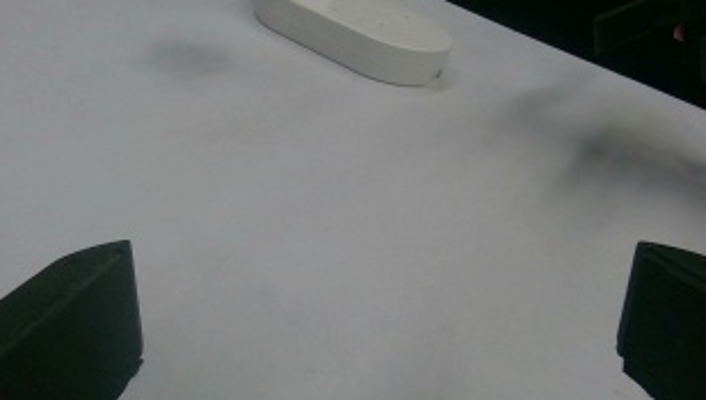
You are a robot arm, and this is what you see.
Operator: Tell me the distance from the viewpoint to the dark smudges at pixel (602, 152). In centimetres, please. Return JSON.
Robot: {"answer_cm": 38.4}
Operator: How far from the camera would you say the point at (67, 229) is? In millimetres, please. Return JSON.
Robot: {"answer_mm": 196}
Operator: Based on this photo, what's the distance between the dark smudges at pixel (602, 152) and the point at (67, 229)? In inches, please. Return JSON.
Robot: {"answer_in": 14.2}
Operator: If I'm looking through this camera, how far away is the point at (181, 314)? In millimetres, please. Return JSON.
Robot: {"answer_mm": 178}
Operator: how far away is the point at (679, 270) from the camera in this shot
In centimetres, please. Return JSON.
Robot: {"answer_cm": 8.0}
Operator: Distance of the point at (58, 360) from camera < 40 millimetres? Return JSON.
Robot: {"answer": false}
